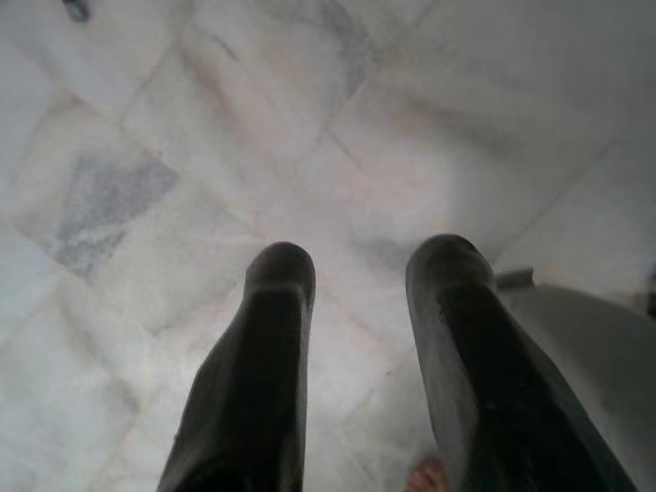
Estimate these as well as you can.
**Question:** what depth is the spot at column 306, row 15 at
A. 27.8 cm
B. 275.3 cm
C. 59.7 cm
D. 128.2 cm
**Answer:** C

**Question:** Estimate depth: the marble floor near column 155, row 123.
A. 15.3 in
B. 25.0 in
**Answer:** B

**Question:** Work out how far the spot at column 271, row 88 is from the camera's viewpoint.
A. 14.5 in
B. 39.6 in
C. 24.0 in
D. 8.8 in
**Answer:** C

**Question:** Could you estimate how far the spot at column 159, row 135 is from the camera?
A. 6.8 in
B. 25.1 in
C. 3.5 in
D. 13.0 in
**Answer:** B

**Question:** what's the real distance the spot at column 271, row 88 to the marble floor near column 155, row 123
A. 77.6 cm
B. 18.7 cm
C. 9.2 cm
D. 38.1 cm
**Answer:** B

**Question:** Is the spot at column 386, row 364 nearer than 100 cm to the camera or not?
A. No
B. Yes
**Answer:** B

